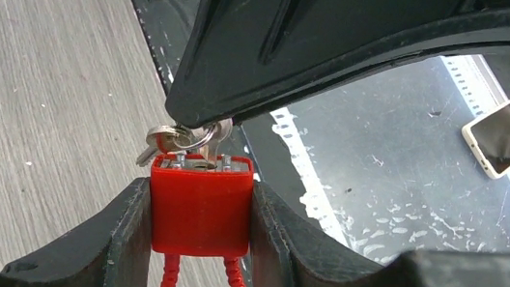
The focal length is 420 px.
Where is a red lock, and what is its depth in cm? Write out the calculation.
Location: (201, 192)
Opposite edges: (199, 256), (202, 157)
Size in the image = sqrt((202 - 199)**2 + (256 - 157)**2) = 99 px
True size ~ 3.3 cm
Depth = focal length * true size / size in the image = 420 * 3.3 / 99 = 14.0 cm
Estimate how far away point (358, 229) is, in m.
0.417
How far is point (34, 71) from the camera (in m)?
0.337
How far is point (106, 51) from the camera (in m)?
0.374
